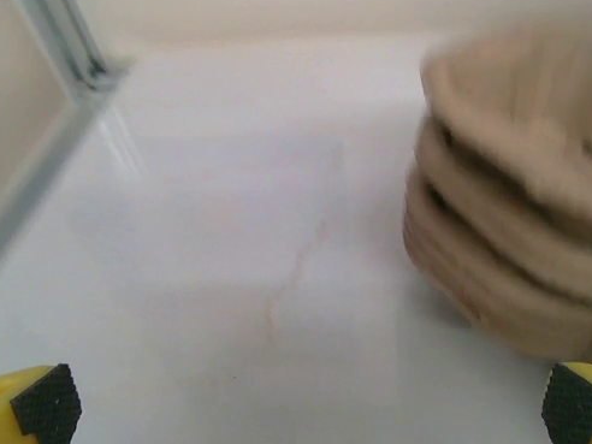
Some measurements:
distance camera point <244, 320>
Give it in centimetres. Roughly is fine. 25
Distance from point <244, 320> to point <524, 213>? Give it in centimetres. Roughly is fine. 15
So how far away from us is point <106, 282> in this picture? Give it in centimetres. Roughly is fine. 28
How far does the camera sit from point <248, 195>? Give it in centimetres. Roughly is fine. 31
distance camera point <524, 213>
Give it in centimetres. Roughly is fine. 15
If I'm looking through this camera, how far away is point <444, 348>? Give it in centimetres. Roughly is fine. 23
Give me the direct distance from point <248, 195> to point <106, 282>. Give it in centimetres. Roughly is fine. 10
